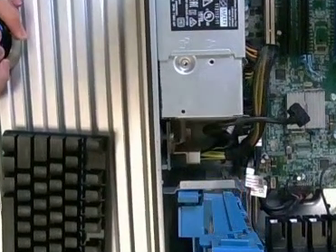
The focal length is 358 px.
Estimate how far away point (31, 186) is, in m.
0.421
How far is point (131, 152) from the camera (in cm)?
44.4
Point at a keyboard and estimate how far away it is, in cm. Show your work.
Position in the image: (54, 223)
Edge pixels: (3, 241), (104, 241)
Span in the image = 104 - 3 = 101 px
Actual span ≈ 11.9 cm
Depth = focal length · actual span / span in the image = 358 · 11.9 / 101 = 42.2 cm
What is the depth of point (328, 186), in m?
0.431
